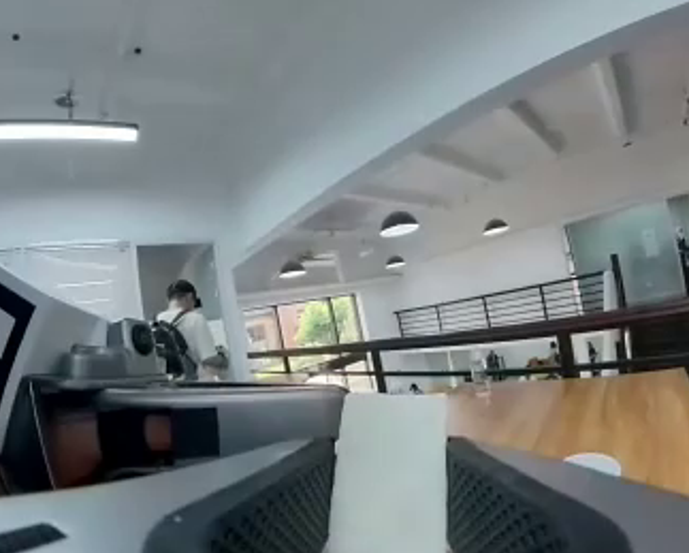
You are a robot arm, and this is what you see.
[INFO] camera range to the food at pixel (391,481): 0.096 metres.
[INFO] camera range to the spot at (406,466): 0.097 metres.
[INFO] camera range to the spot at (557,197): 5.120 metres.
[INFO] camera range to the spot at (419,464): 0.096 metres.
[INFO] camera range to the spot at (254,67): 2.545 metres.
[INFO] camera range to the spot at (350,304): 7.591 metres.
